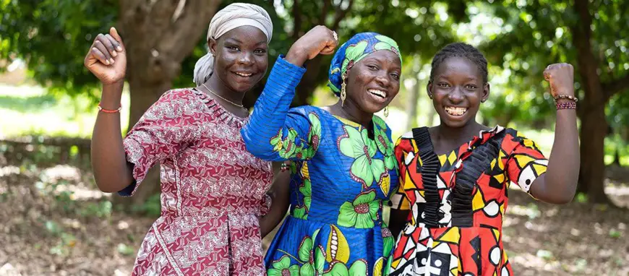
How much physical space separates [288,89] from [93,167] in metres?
0.72

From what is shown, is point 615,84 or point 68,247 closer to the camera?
point 68,247

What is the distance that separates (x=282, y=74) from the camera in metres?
2.25

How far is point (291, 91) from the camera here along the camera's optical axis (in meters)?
2.26

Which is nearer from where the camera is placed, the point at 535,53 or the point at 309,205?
the point at 309,205

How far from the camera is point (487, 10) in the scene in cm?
1088

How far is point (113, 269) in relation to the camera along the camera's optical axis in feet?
19.2

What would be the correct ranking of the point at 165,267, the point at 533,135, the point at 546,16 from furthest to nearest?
the point at 533,135 → the point at 546,16 → the point at 165,267

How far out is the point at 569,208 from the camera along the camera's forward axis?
34.7 feet

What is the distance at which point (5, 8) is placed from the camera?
32.9 ft

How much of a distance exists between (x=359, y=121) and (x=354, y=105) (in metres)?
0.08

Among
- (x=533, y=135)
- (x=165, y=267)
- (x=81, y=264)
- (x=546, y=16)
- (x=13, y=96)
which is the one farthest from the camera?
(x=533, y=135)

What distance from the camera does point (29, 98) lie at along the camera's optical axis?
27156 mm

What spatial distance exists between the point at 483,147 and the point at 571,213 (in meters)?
8.49

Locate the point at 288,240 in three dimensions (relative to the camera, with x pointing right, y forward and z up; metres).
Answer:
(-0.11, 2.69, -0.44)

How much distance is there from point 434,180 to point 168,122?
43.1 inches

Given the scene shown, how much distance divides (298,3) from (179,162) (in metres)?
8.15

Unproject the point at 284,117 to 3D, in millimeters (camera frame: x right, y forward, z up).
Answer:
(-108, 2258, 74)

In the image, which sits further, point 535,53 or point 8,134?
point 8,134

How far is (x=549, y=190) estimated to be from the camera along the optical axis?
7.56 feet

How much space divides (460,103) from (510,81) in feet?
36.6

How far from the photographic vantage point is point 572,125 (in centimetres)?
230

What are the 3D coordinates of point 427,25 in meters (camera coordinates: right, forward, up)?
(2.11, 11.67, 2.10)
